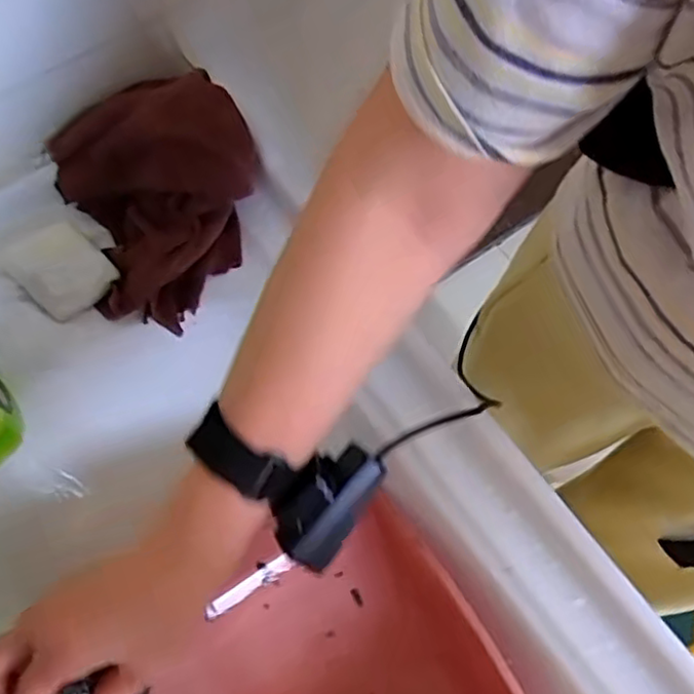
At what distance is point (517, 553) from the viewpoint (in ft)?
1.49

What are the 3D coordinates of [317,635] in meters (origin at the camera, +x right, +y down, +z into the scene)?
(-0.021, 0.207, 0.487)

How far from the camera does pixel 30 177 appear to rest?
50.8 centimetres

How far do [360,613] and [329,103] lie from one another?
0.47m

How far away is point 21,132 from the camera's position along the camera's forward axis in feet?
1.66

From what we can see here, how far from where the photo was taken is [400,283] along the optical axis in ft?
1.06

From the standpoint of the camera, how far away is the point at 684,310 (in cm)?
37.8

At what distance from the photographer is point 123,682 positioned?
0.37 meters

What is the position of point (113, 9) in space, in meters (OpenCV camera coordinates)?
(-0.158, -0.228, 0.458)

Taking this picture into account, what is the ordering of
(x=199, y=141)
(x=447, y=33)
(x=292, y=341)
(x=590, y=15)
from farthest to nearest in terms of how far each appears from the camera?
(x=199, y=141), (x=292, y=341), (x=447, y=33), (x=590, y=15)

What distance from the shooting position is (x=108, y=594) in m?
0.35

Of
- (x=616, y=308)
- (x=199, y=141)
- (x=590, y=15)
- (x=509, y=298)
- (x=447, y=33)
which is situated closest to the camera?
(x=590, y=15)

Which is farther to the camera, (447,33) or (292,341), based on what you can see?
(292,341)

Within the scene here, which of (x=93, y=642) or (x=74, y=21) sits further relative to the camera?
(x=74, y=21)

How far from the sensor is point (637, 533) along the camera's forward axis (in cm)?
65.9

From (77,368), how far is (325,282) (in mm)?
277

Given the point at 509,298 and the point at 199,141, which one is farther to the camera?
the point at 509,298

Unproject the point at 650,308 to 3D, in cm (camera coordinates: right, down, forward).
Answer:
(17.9, -2.3, 40.0)

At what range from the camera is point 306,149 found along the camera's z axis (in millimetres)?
699

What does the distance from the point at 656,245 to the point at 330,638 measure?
343 mm

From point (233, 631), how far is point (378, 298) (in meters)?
0.28

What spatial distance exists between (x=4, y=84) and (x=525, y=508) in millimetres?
459

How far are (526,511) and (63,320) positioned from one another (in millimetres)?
359
